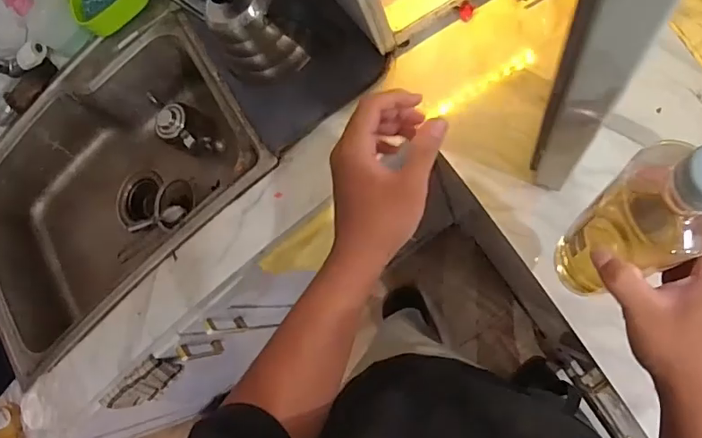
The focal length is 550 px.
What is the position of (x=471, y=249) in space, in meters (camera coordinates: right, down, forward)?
(0.306, 0.077, 1.380)

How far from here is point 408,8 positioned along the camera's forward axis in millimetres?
664

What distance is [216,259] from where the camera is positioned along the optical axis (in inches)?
28.18

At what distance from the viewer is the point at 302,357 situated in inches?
16.35

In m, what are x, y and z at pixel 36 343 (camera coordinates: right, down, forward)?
(-0.545, 0.187, 0.813)

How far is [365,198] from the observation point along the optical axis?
42.6 centimetres

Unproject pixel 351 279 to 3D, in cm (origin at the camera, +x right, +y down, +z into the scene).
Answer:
(0.0, 4.7, 42.6)

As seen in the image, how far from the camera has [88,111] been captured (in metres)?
0.93

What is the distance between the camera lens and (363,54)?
0.69 meters

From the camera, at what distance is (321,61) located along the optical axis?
0.71 m

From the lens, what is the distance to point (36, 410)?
722 millimetres

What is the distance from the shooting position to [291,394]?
40.7 cm
